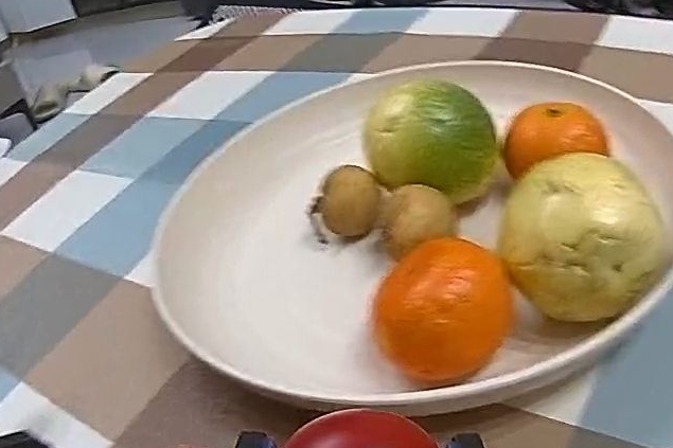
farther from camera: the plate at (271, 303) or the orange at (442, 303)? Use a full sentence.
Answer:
Of the plate at (271, 303) and the orange at (442, 303), the one farther from the camera is the plate.
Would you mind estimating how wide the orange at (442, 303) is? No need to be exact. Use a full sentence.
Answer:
The width across the orange at (442, 303) works out to 4 cm.
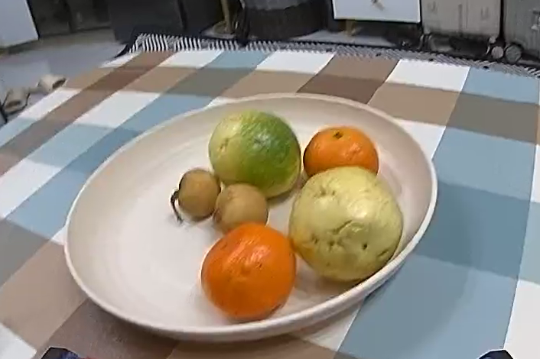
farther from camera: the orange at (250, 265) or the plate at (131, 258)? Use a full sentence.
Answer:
Of the orange at (250, 265) and the plate at (131, 258), the one farther from the camera is the plate.
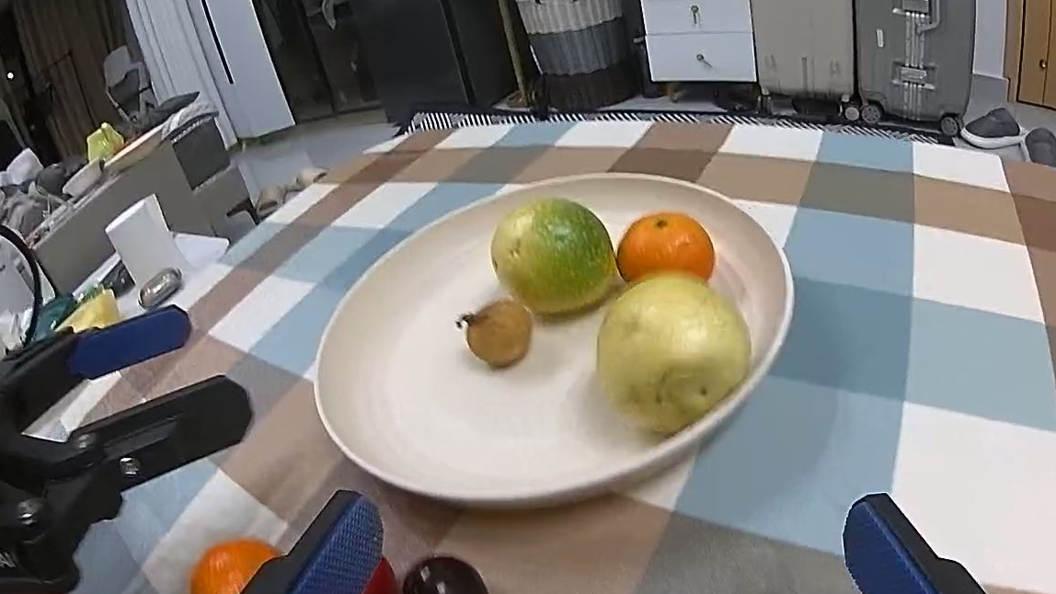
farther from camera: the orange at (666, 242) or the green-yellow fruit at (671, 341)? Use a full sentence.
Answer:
Of the orange at (666, 242) and the green-yellow fruit at (671, 341), the one farther from the camera is the orange.
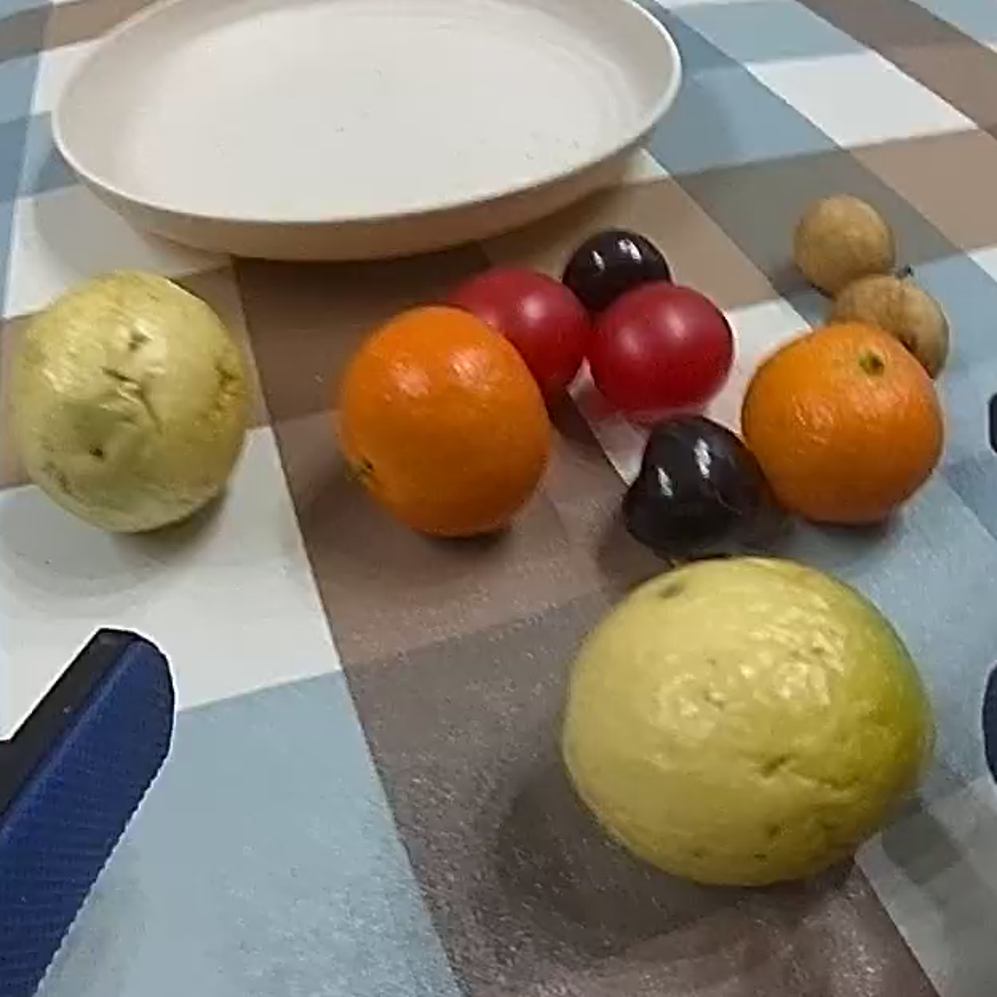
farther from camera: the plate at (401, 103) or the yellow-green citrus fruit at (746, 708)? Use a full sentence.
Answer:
Of the plate at (401, 103) and the yellow-green citrus fruit at (746, 708), the one farther from the camera is the plate.
